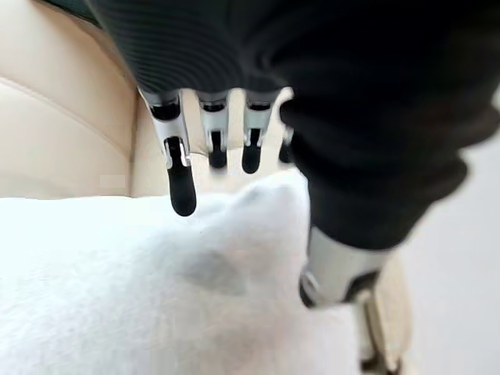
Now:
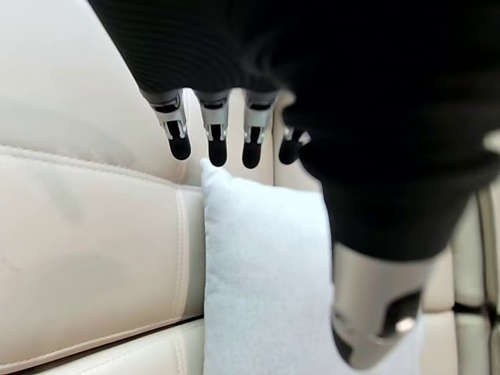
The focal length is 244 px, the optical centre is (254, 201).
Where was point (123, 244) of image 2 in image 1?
out of view
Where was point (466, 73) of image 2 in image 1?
on the gripper
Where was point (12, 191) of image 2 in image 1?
out of view
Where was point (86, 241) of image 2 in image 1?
out of view
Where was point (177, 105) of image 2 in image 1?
on the gripper
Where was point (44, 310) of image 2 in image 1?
out of view
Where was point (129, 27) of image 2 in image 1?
on the gripper
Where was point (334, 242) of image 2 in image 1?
on the gripper
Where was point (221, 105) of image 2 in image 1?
on the gripper
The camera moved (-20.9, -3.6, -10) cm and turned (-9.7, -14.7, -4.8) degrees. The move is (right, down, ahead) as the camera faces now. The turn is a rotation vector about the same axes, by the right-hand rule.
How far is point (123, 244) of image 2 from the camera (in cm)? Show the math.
Same point in image 1: out of view, so can't triangulate
Depth ≈ 25.5 cm
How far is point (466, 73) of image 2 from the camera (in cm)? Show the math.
Same point in image 1: it moves with the camera, so can't triangulate
Depth ≈ 4.1 cm
